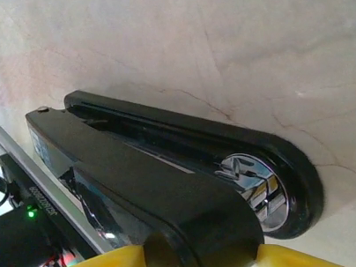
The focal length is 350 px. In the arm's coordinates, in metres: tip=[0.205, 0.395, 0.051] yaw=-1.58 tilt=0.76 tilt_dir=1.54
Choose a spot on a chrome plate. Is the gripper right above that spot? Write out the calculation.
Chrome plate: pixel (257, 183)
Spot straight below the gripper: (201, 263)
Offset right in the picture ≈ -0.003 m
Offset up in the picture ≈ 0.009 m
Picture right, in the arm's axes = (cos(yaw), sin(yaw)) = (cos(-1.58), sin(-1.58)) = (-0.009, -1.000)
Picture up, in the arm's axes = (-sin(yaw), cos(yaw)) = (1.000, -0.009)
Move = offset right × picture right + offset up × picture up = -0.003 × (-0.009, -1.000) + 0.009 × (1.000, -0.009) = (0.009, 0.003) m
Goal = tip + move = (0.205, 0.395) + (0.009, 0.003) = (0.214, 0.398) m
Length of the move = √(0.009² + 0.003²) = 0.009 m
Lined up (within 0.02 m)? 0.009 < 0.02, so yes
